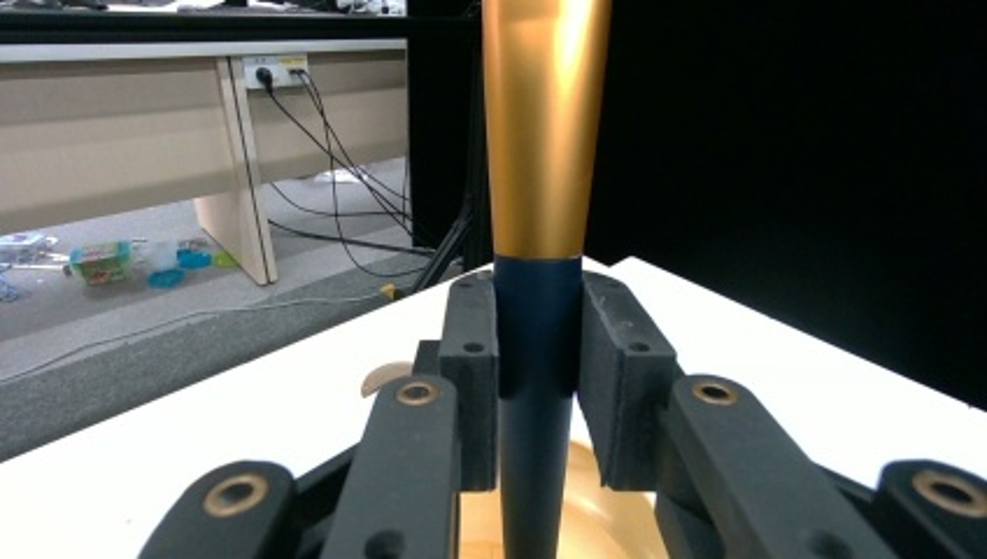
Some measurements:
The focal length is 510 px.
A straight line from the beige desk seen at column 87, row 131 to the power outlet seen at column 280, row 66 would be 499 millimeters long.
